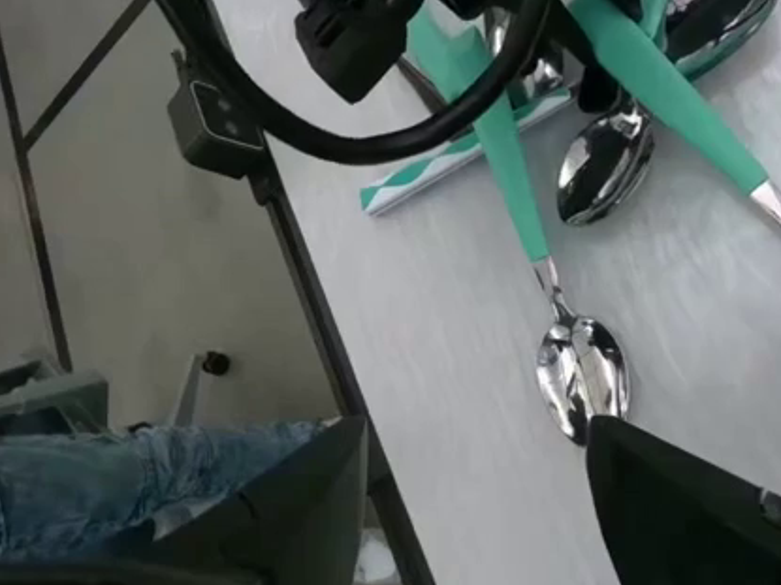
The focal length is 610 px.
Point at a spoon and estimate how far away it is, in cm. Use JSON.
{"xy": [605, 170], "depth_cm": 25.4}
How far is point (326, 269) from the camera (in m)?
0.352
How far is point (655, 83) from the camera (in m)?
0.244
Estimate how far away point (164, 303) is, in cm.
175.2
